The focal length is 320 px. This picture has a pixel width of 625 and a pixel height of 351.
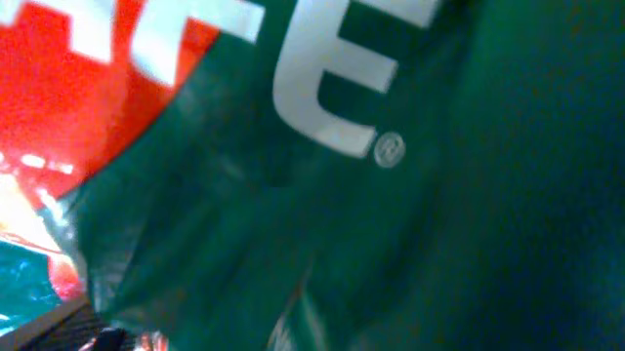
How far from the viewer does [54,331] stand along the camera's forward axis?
59mm

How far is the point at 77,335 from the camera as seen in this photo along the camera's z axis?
0.203 ft
